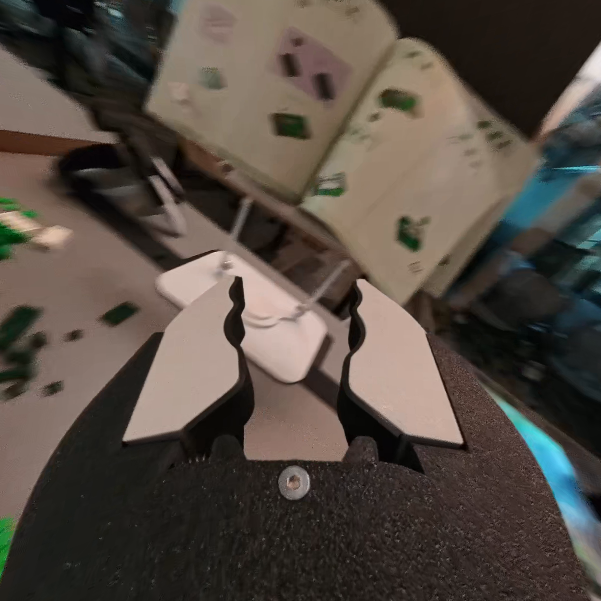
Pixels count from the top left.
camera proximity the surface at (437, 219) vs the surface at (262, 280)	The surface at (437, 219).
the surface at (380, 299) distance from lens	0.110 m.
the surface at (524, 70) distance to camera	0.254 m.
